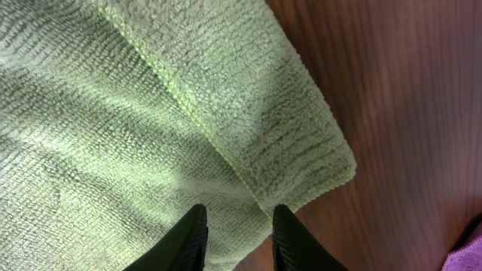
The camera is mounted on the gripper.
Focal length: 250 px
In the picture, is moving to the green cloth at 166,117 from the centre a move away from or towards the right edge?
away from
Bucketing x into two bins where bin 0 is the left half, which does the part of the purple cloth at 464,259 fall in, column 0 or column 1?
column 1
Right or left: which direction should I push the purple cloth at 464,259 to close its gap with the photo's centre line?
left
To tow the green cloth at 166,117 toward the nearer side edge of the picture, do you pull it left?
yes
